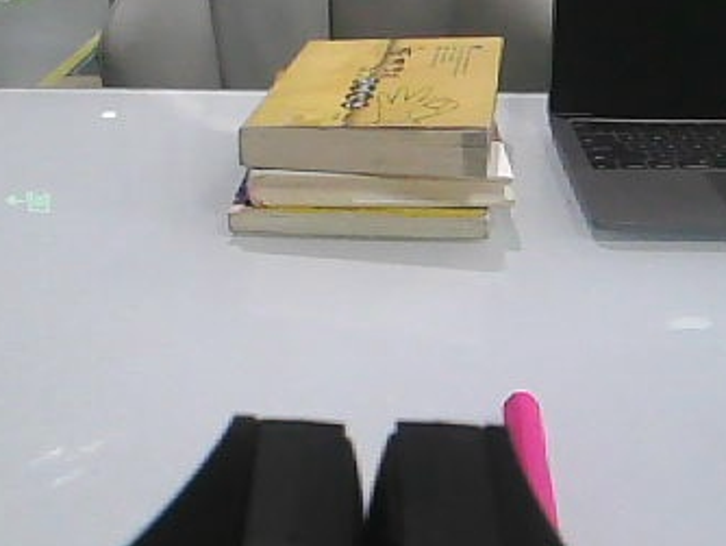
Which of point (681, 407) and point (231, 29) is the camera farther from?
point (231, 29)
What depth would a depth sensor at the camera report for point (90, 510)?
40.2cm
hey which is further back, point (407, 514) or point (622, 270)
point (622, 270)
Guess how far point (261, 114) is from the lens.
63.6cm
